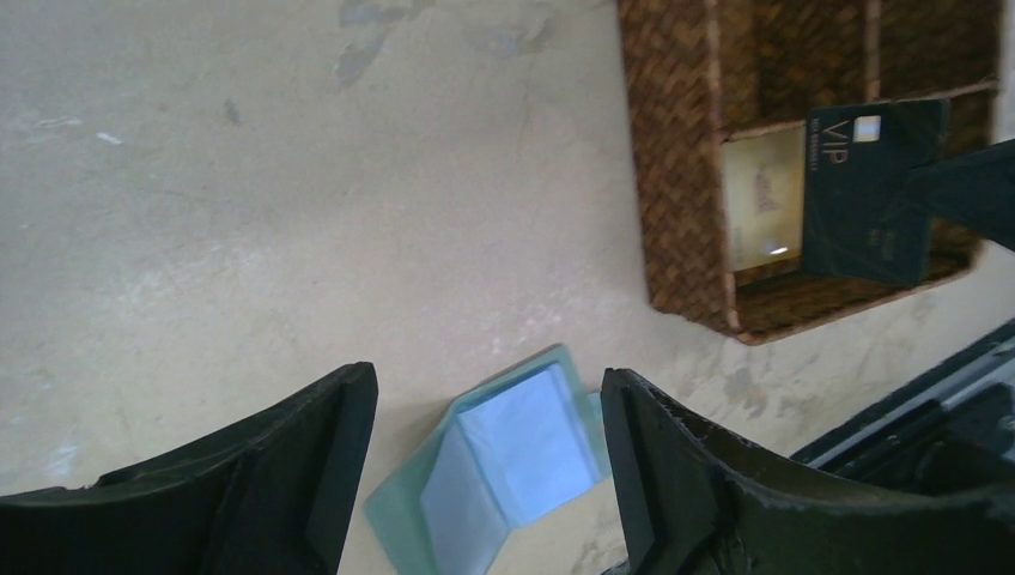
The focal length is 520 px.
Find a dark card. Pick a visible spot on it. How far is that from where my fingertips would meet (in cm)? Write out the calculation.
Where the fingertips would meet: pixel (488, 375), depth ≈ 14.8 cm
Dark card: pixel (871, 140), depth ≈ 23.4 cm
Ahead = object depth - fingertip depth = 23.4 - 14.8 = 8.6 cm
Right of the fingertips ≈ 17.1 cm
Down from the fingertips ≈ -9.3 cm
Distance = sqrt(ahead^2 + right^2 + down^2) = sqrt(8.6^2 + 17.1^2 + (-9.3)^2) = 21.3 cm
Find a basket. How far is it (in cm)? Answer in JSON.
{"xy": [734, 62], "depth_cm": 31.8}
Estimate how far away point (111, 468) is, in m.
0.26
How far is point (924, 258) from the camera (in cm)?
23.1
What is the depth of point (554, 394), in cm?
32.5
